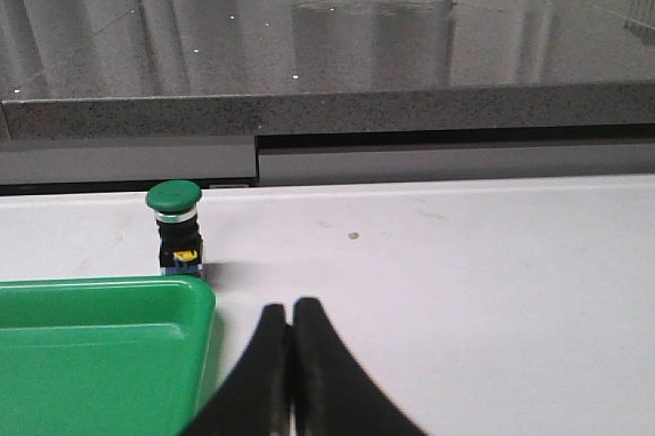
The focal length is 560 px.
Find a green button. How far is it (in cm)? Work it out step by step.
Location: (174, 196)
Opposite edges: (146, 196), (200, 196)
Apparent span = 200 - 146 = 54 px
Actual span ≈ 3.7 cm
Depth = focal length · actual span / apparent span = 560 · 3.7 / 54 = 38.4 cm
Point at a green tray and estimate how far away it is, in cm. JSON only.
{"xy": [70, 377], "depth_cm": 34.9}
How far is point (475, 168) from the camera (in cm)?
55.7
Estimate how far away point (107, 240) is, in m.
0.488
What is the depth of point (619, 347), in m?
0.356
